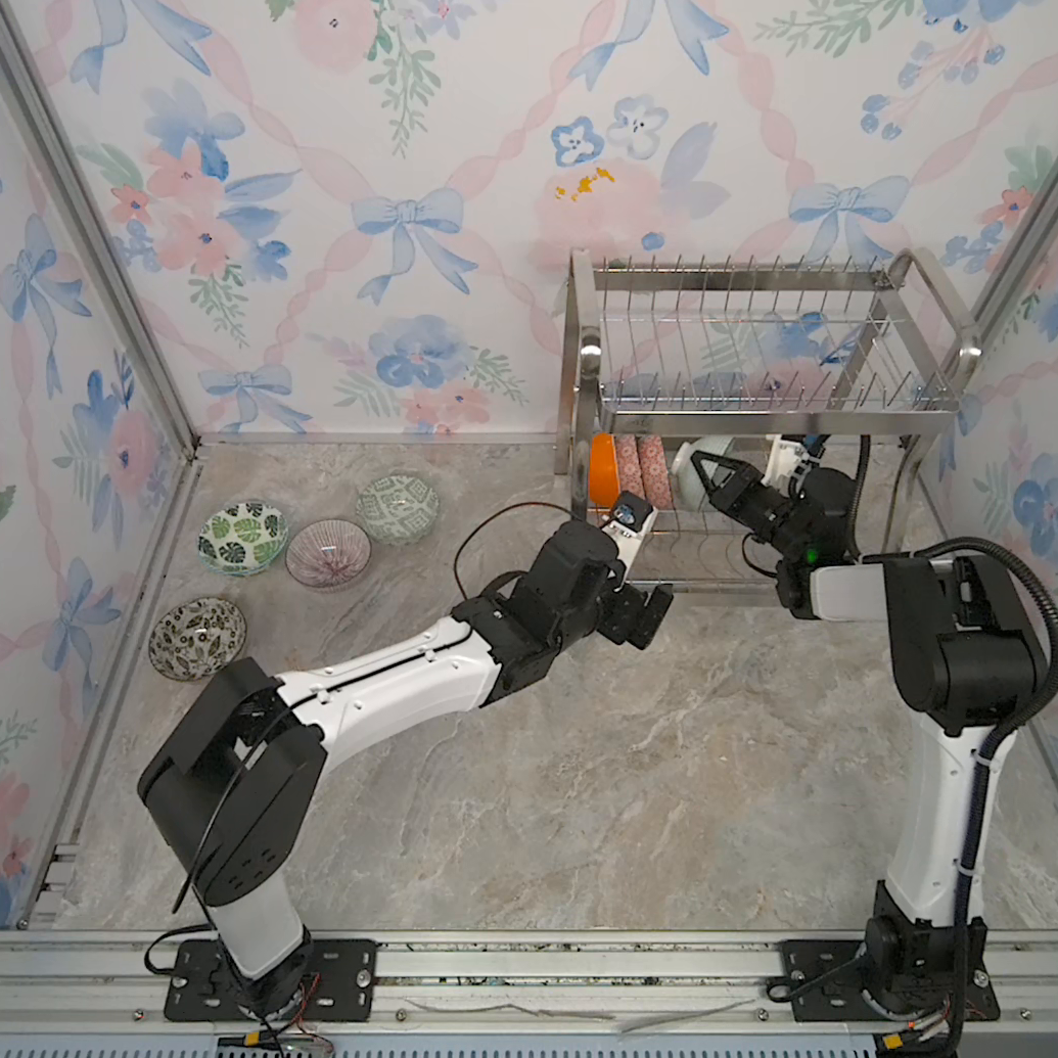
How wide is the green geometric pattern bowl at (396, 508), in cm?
11.4
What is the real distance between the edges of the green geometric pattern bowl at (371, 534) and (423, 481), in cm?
10.8
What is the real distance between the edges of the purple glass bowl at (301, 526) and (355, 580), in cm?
10.5
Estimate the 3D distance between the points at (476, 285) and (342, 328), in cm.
21.1
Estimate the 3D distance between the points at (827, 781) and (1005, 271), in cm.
70.6
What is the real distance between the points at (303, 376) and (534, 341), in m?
0.359
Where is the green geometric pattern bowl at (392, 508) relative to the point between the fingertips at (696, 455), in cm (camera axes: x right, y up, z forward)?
-41.9, -6.9, 11.0
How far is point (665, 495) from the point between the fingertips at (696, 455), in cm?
7.0
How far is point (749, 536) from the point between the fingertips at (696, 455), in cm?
13.3
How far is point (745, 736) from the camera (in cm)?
92.0
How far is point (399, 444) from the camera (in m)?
1.233
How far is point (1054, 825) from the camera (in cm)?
85.8
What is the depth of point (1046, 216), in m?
0.939
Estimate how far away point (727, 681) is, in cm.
96.7
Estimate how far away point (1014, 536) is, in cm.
103.9
